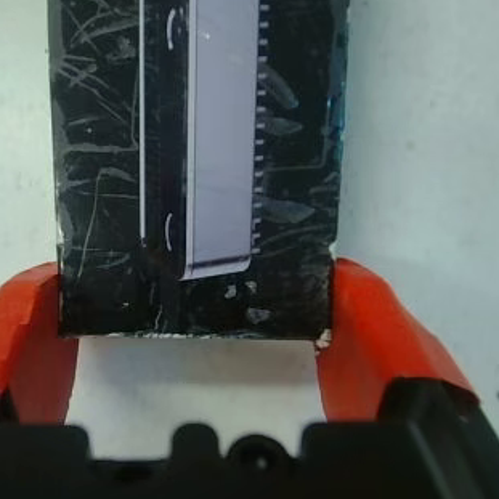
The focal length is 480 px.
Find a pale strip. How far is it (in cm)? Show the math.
Location: (222, 108)
Endpoints: (189, 96), (255, 97)
Apparent size = √((255 − 189)² + (97 − 96)²) = 66 px
Physical size ≈ 1.3 cm
Depth = focal length × physical size / apparent size = 480 × 1.3 / 66 = 9.5 cm
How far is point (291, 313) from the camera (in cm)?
10.1
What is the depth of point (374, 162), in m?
0.127
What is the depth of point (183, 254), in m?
0.100
